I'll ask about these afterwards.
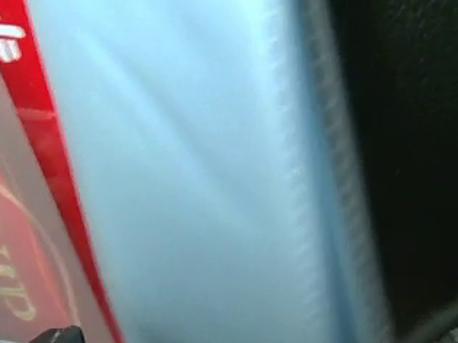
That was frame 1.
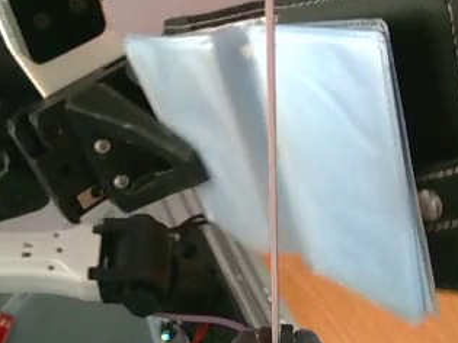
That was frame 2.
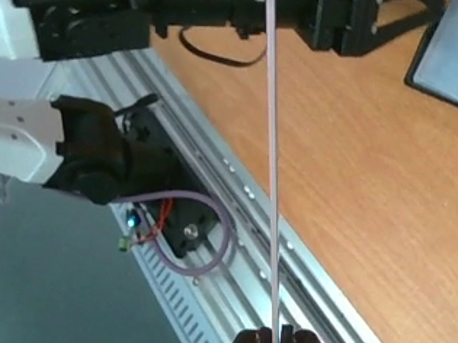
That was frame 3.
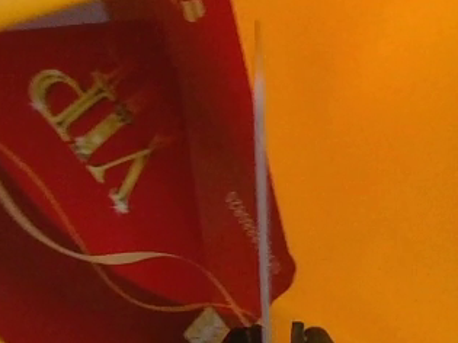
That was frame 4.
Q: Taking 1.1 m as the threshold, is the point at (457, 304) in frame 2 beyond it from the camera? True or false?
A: False.
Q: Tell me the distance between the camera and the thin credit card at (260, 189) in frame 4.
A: The scene depth at the thin credit card at (260, 189) in frame 4 is 0.125 m.
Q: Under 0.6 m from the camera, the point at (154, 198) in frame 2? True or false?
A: True.
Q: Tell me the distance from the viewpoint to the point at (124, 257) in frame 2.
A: The point at (124, 257) in frame 2 sits 0.558 m from the camera.
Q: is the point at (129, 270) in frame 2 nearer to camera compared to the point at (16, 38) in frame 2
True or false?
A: False.
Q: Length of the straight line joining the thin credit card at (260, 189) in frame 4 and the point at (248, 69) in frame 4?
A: From the thin credit card at (260, 189) in frame 4 to the point at (248, 69) in frame 4 it is 0.026 m.
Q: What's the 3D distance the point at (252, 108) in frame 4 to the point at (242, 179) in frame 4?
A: A straight line from the point at (252, 108) in frame 4 to the point at (242, 179) in frame 4 would be 0.015 m long.
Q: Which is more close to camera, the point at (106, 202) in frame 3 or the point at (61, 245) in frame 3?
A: When the point at (106, 202) in frame 3 and the point at (61, 245) in frame 3 are compared by distance to the camera, the closer is the point at (106, 202) in frame 3.
